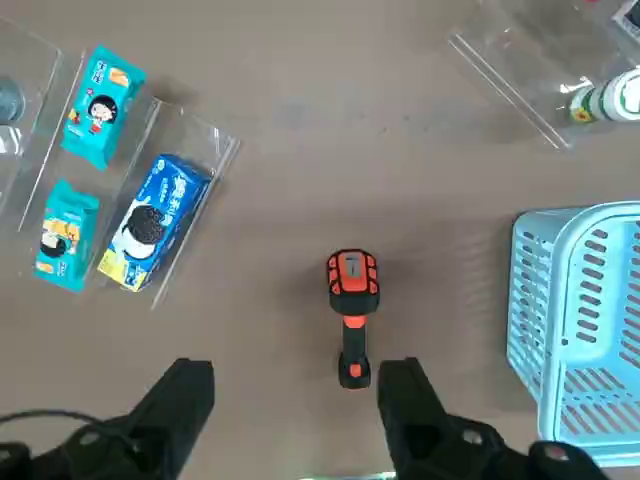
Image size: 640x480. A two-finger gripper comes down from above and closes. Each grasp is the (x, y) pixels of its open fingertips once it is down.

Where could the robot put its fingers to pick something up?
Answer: [[75, 88], [143, 132]]

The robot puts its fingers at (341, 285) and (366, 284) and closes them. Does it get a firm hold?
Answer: No

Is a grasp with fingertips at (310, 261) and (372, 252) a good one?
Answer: No

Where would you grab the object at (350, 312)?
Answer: [[322, 285], [386, 284]]

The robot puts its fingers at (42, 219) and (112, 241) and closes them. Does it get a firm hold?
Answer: Yes

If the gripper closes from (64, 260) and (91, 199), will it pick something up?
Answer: No

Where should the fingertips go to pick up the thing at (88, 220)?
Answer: [[40, 225], [107, 259]]

